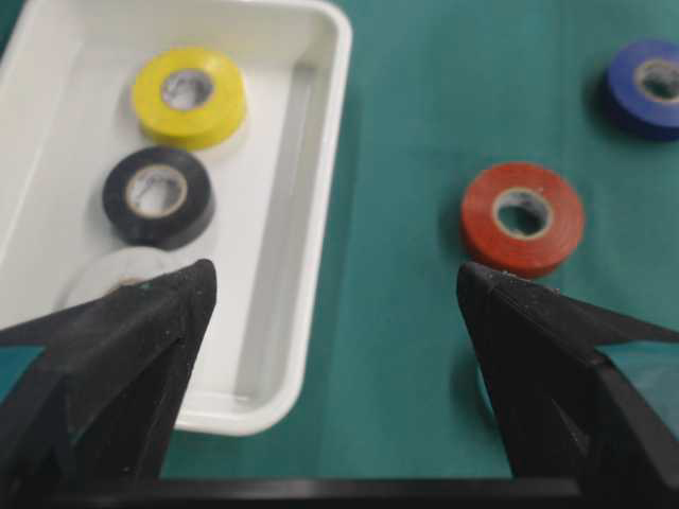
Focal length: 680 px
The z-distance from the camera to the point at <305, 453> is 36.9 cm.
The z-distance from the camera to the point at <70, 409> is 9.0 cm.
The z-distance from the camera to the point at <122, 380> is 10.8 cm.
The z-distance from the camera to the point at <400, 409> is 37.9 cm.
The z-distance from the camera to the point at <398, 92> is 47.3 cm.
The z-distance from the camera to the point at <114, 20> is 47.6 cm.
